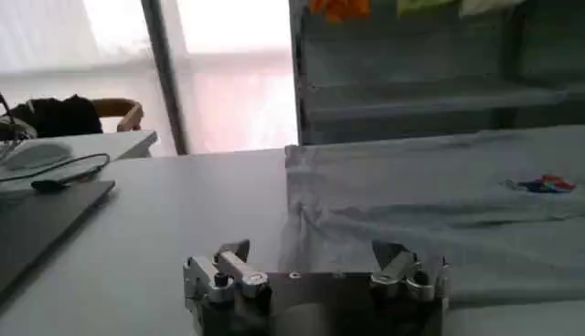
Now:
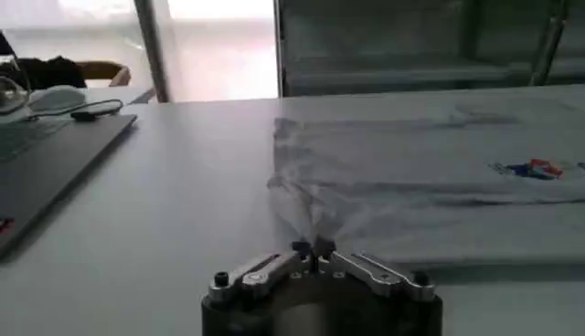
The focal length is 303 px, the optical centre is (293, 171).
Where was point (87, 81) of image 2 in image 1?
[101, 119]
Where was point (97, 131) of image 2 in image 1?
[53, 210]
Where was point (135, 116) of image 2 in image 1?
[113, 183]
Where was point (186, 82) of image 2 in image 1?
[202, 117]
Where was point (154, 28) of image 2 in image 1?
[169, 65]
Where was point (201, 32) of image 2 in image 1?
[217, 65]
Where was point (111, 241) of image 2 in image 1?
out of view
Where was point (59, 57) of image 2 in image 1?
[75, 96]
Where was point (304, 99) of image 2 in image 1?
[328, 148]
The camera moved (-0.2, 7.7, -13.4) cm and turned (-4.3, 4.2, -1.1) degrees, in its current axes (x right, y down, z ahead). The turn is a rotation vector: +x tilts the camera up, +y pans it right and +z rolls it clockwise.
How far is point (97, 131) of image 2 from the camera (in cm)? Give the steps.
In image 1: (53, 210)
Lens distortion: small
Corrected for the turn = (53, 210) rotated by (4.3, -4.2, 1.1) degrees = (16, 184)
Parallax in x = 16 - 97 = -81 px
Pixels from centre = 16 - 293 = -277 px
Depth = (focal length * move right - pixels from centre * move ahead) / parallax = (303 * (-0.2) - (-277) * (-13.4)) / (-81) = (-60.6 - 3711.8) / (-81) = -3772.4 / (-81) = 46.6 cm
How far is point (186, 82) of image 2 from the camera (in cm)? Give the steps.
In image 1: (202, 117)
Lens distortion: small
Corrected for the turn = (202, 117) rotated by (4.3, -4.2, 1.1) degrees = (177, 89)
Parallax in x = 177 - 186 = -9 px, too small to triangulate
Estimated depth ≈ 172.9 cm
